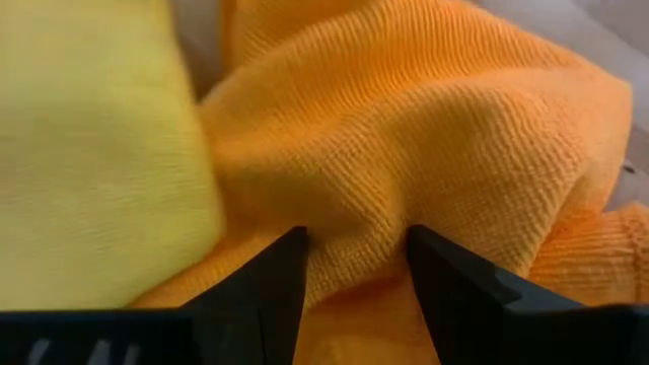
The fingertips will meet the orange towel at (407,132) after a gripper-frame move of 0.5 in to the right, 1.4 in up and 0.1 in back.
